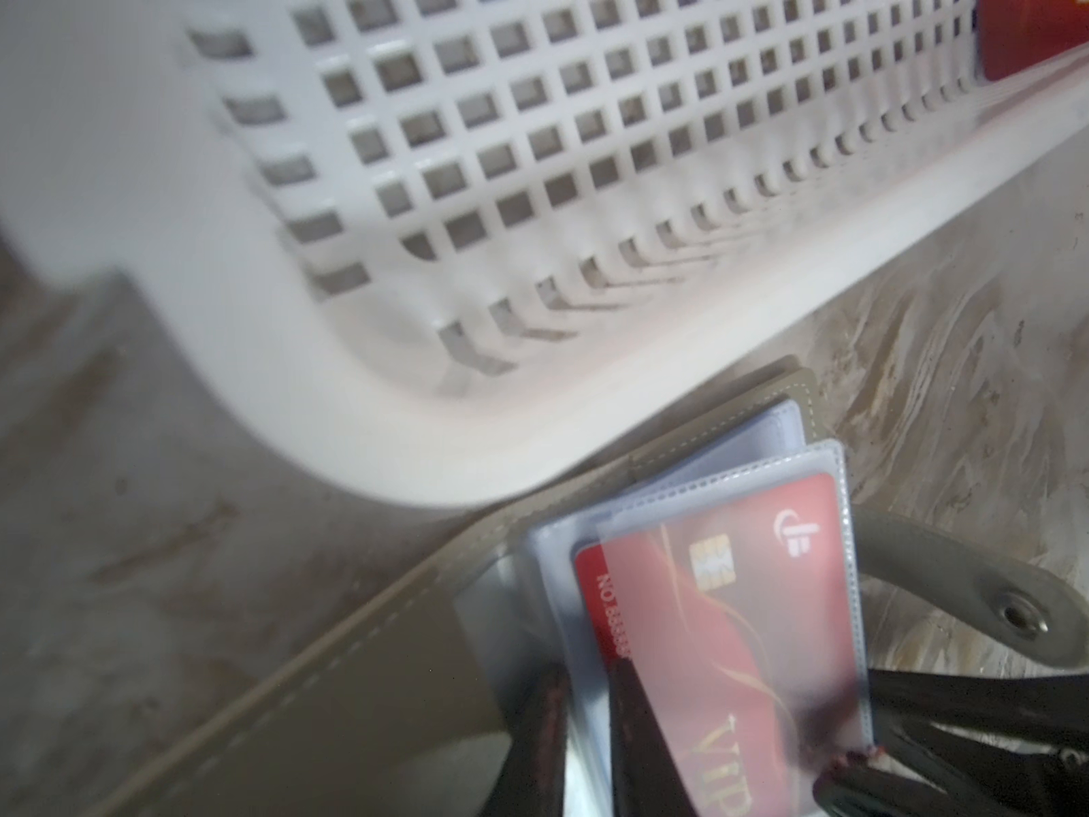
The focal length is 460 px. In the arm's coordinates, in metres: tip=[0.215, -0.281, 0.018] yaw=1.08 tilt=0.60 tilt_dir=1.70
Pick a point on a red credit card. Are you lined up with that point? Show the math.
Red credit card: at (715, 597)
Spot straight below the gripper: (588, 684)
Gap right in the picture ≈ 0.022 m
Gap up in the picture ≈ 0.018 m
Picture right, in the arm's axes = (cos(yaw), sin(yaw)) = (cos(1.08), sin(1.08)) = (0.471, 0.882)
Picture up, in the arm's axes = (-sin(yaw), cos(yaw)) = (-0.882, 0.471)
Move = gap right * picture right + gap up * picture up = 0.022 * (0.471, 0.882) + 0.018 * (-0.882, 0.471) = (-0.006, 0.028) m
Goal = tip + move = (0.215, -0.281) + (-0.006, 0.028) = (0.209, -0.253) m
Distance to move = sqrt((-0.006)^2 + 0.028^2) = 0.029 m
Lined up (within 0.02 m)? 0.029 >= 0.02, so no
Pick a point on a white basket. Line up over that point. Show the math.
White basket: at (457, 222)
Spot straight below the gripper: (588, 684)
Gap right in the picture ≈ -0.023 m
Gap up in the picture ≈ 0.084 m
Picture right, in the arm's axes = (cos(yaw), sin(yaw)) = (cos(1.08), sin(1.08)) = (0.471, 0.882)
Picture up, in the arm's axes = (-sin(yaw), cos(yaw)) = (-0.882, 0.471)
Move = gap right * picture right + gap up * picture up = -0.023 * (0.471, 0.882) + 0.084 * (-0.882, 0.471) = (-0.085, 0.019) m
Goal = tip + move = (0.215, -0.281) + (-0.085, 0.019) = (0.130, -0.262) m
Distance to move = sqrt((-0.085)^2 + 0.019^2) = 0.087 m
Lined up to begin with (within 0.02 m)? 0.087 >= 0.02, so no
